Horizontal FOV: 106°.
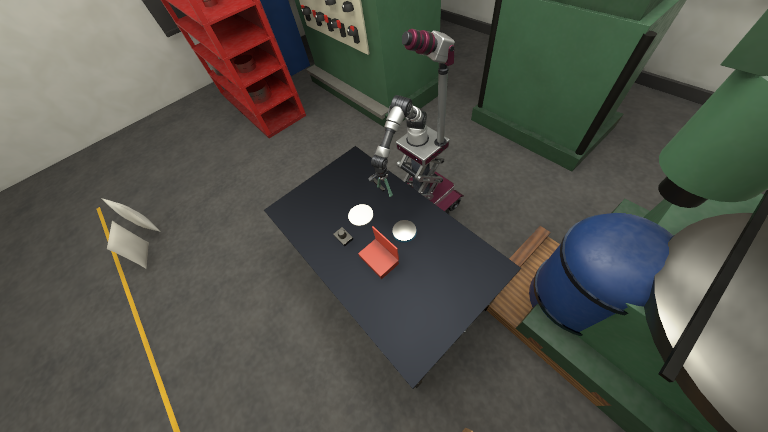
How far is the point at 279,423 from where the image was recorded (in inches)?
83.06

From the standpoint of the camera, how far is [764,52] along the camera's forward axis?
781 millimetres

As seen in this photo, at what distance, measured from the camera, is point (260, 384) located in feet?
7.44

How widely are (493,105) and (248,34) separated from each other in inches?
114.38

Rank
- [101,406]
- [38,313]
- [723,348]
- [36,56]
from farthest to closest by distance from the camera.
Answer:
[36,56], [38,313], [101,406], [723,348]

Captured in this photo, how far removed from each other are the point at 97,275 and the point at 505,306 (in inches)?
157.30

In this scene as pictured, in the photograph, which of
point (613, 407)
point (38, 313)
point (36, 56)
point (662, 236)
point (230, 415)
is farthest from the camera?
point (36, 56)

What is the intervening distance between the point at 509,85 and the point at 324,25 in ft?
7.38

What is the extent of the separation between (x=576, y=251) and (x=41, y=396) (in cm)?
418.2

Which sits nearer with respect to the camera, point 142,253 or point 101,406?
point 101,406

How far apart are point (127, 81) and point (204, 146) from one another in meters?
1.61

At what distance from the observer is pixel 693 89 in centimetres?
329.9

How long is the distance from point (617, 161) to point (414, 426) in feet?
10.42

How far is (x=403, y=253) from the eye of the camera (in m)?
1.88

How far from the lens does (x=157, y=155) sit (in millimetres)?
4014

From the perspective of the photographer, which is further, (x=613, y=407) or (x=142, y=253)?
(x=142, y=253)

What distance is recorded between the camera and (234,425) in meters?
2.14

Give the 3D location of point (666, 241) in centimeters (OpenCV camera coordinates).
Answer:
(141.5, 12.8, 145.6)

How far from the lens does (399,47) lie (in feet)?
10.32

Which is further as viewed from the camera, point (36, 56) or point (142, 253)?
point (36, 56)

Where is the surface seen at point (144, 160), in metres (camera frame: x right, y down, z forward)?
(-3.286, -0.761, 3.987)

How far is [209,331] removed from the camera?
2550mm

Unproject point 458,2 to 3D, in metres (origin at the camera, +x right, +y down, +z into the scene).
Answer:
(1.242, -3.558, 4.844)
